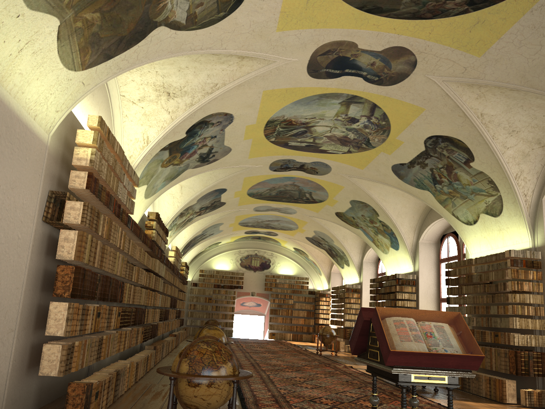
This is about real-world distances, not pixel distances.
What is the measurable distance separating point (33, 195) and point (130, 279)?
523 centimetres

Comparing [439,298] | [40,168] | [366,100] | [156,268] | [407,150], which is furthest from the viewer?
[439,298]

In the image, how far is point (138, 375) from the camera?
37.0 ft

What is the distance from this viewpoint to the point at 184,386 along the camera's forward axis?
5.89m

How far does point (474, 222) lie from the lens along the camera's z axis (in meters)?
15.1

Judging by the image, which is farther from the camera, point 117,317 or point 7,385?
point 117,317

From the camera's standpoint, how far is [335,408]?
30.8ft

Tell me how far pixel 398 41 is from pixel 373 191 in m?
9.76

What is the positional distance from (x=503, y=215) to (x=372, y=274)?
14709 mm

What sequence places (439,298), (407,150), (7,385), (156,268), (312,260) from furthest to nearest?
(312,260) → (439,298) → (156,268) → (407,150) → (7,385)

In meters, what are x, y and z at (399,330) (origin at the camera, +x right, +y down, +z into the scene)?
(1.67, 1.54, 6.22)

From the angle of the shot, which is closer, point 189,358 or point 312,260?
point 189,358

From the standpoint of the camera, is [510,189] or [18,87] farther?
[510,189]

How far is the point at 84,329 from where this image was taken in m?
7.83

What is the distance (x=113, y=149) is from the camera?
880cm

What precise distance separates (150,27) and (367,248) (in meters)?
21.8

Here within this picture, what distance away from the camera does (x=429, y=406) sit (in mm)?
10423

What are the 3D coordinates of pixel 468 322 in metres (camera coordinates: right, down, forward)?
(5.82, 3.22, 13.99)

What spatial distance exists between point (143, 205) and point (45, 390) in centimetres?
719

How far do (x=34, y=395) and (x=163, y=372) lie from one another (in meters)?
3.19

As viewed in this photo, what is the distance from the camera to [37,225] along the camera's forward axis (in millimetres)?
7153

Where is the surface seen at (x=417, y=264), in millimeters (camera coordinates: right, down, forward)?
(6228, 2189, 20264)

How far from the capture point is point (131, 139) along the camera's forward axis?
11.5m
